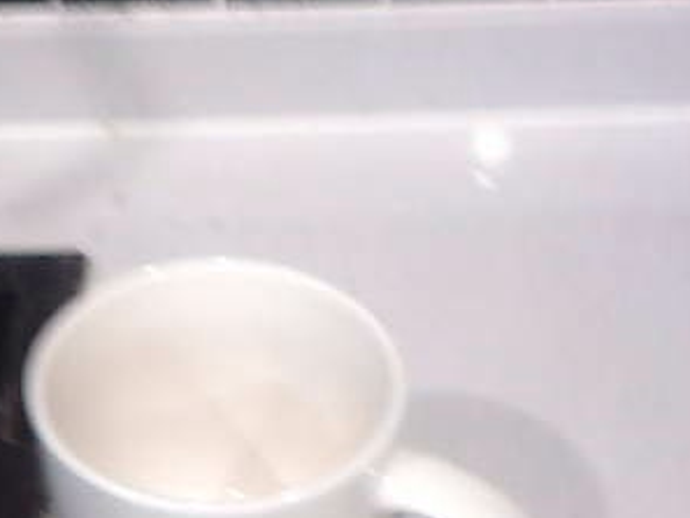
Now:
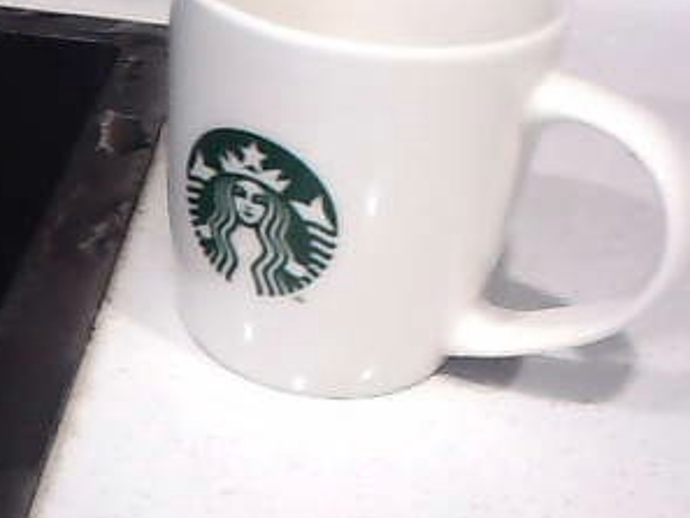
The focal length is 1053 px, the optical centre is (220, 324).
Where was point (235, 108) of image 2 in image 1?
out of view
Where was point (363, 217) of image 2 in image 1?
out of view
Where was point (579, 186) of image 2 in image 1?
[466, 403]
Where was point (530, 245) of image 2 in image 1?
hidden
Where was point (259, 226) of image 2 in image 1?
out of view
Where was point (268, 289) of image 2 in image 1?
out of view
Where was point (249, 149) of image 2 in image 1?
out of view
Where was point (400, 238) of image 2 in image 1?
out of view
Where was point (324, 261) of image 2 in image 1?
out of view
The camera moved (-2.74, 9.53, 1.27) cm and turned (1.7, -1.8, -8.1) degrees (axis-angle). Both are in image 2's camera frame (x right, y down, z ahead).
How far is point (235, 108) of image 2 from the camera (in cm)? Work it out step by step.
In image 1: out of view, so can't triangulate
Depth by eye ≈ 21.4 cm
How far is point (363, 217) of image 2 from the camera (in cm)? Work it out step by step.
In image 1: out of view, so can't triangulate
Depth by eye ≈ 21.8 cm
